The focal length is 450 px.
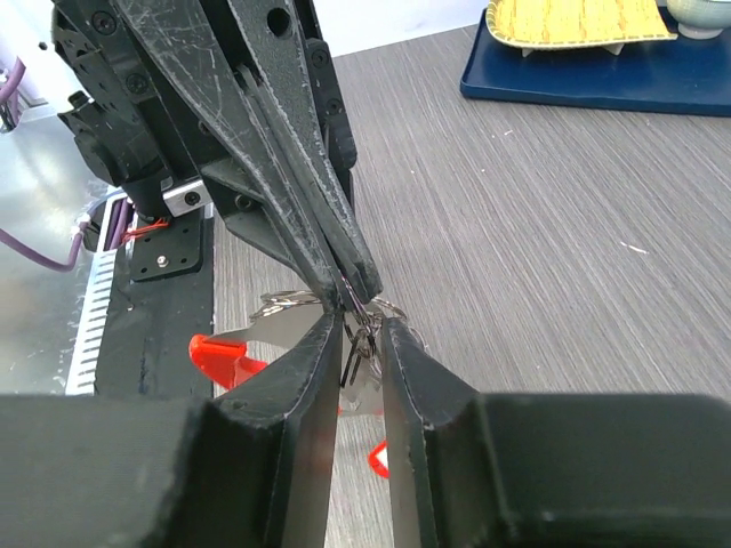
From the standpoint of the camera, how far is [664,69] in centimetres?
51.7

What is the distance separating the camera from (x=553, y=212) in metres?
0.417

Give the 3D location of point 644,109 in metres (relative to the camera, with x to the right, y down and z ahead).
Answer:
(0.300, -0.178, 0.479)

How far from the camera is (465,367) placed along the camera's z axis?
34.2 centimetres

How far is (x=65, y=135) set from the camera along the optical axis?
1.969 ft

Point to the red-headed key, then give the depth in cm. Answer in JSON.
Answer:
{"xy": [223, 360], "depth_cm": 16.7}

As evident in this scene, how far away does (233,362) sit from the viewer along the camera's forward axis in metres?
0.168

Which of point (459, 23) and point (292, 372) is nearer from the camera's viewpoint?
point (292, 372)

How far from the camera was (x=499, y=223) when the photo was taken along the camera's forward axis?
16.49 inches

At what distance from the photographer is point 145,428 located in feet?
0.108

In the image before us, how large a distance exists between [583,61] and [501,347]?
1.342 feet

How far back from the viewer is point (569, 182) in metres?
0.437

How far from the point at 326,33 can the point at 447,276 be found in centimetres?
45.7

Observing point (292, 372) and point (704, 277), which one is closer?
point (292, 372)

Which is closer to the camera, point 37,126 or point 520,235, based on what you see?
point 520,235

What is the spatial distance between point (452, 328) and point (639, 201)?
220 millimetres

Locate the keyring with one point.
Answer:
[283,301]

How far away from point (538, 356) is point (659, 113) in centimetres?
33.1

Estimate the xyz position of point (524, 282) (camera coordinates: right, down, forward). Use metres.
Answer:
(0.133, 0.008, 0.378)
